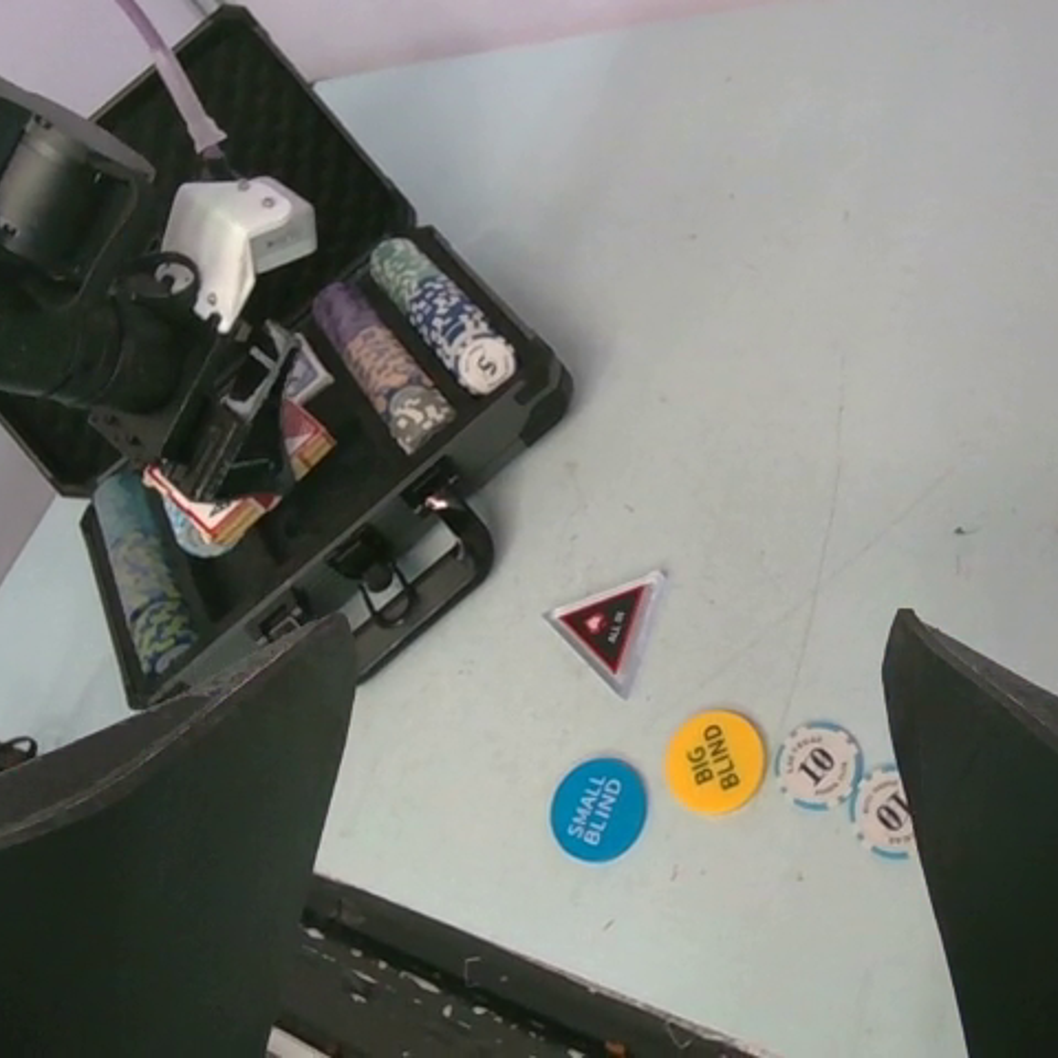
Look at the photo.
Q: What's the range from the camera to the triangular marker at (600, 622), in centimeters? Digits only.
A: 52
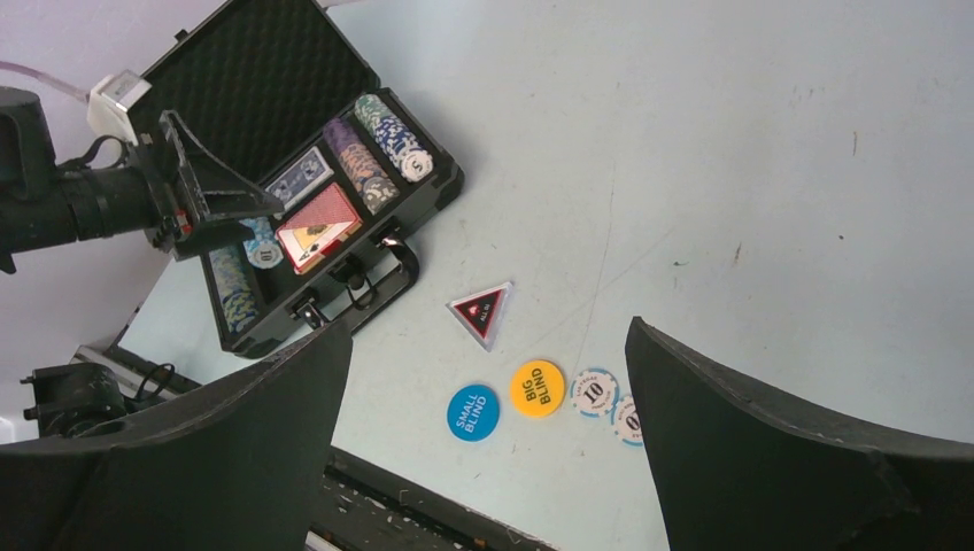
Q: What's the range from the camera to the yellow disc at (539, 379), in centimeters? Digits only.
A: 44
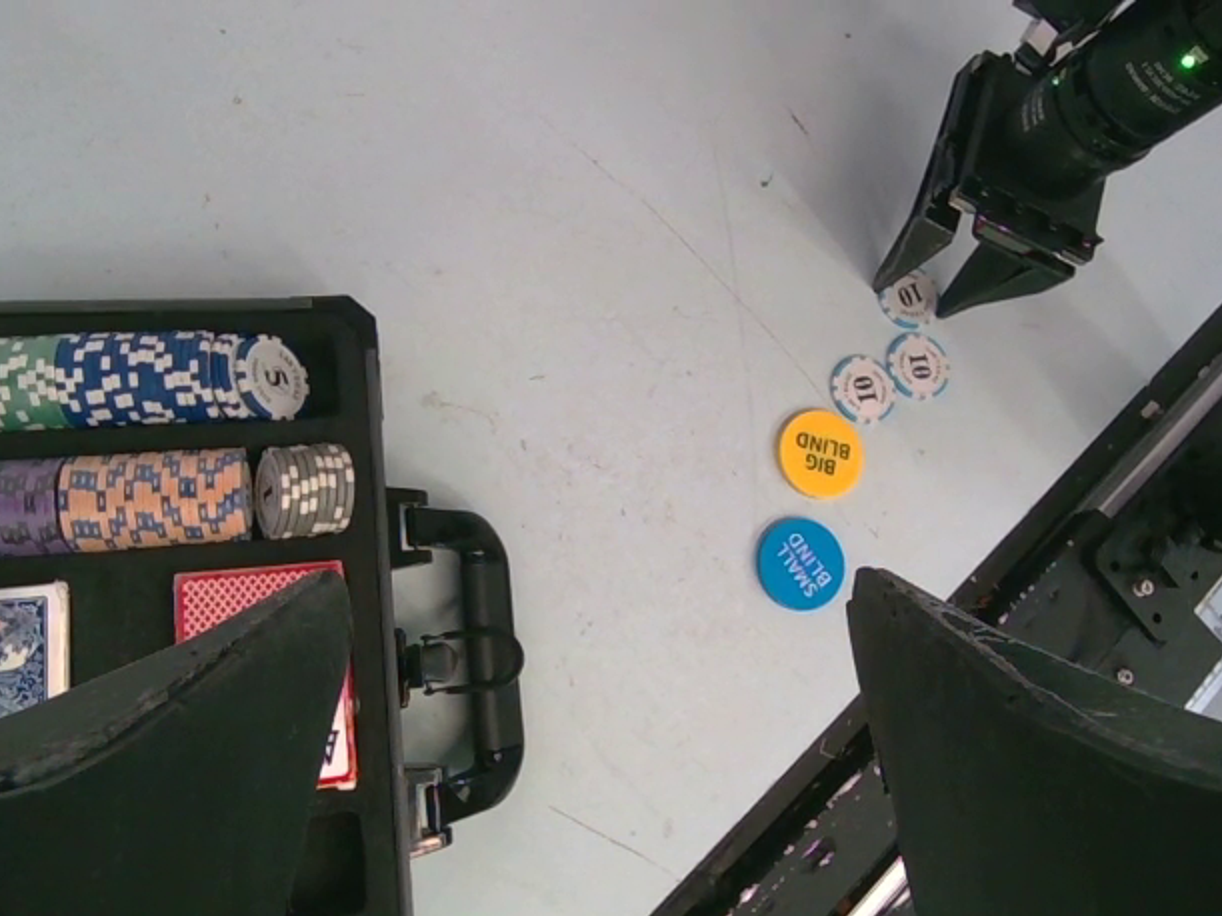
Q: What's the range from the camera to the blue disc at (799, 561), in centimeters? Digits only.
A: 47
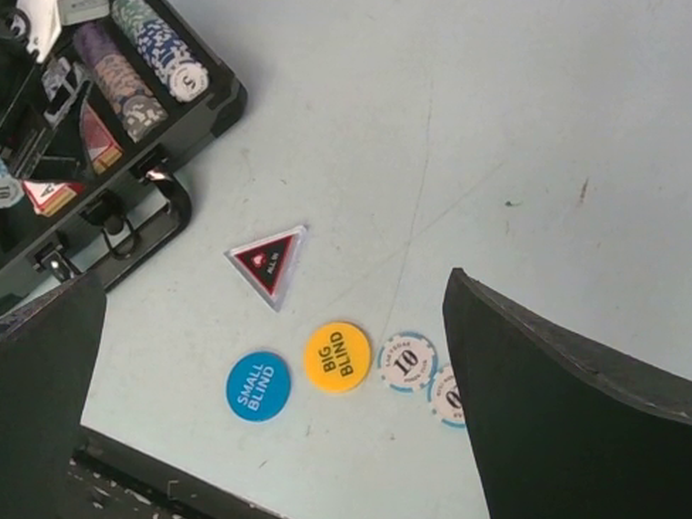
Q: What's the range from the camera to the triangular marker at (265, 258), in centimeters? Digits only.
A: 50
